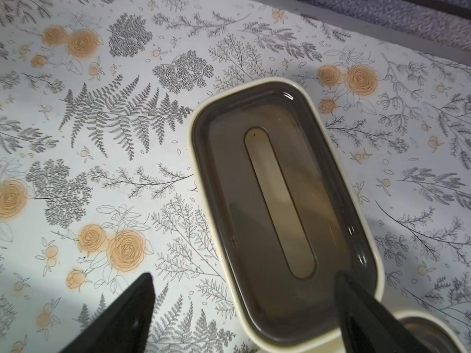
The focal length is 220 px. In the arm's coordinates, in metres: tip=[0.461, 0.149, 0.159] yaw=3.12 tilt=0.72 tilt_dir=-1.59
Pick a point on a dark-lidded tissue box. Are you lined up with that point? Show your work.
Dark-lidded tissue box: pixel (223, 200)
Where the gripper would land if it went straight down: (243, 258)
Gap right in the image ≈ -0.016 m
Gap up in the image ≈ 0.041 m
Image right, in the arm's axes = (cos(yaw), sin(yaw)) = (cos(3.12), sin(3.12)) = (-1.000, 0.022)
Image up, in the arm's axes = (-sin(yaw), cos(yaw)) = (-0.022, -1.000)
Move = gap right × image right + gap up × image up = -0.016 × (-1.000, 0.022) + 0.041 × (-0.022, -1.000) = (0.015, -0.041) m
Target = tip + move = (0.461, 0.149) + (0.015, -0.041) = (0.476, 0.108) m
Length of the move = √(0.015² + (-0.041)²) = 0.044 m
Lined up (within 0.02 m)? 0.044 ≥ 0.02, so no
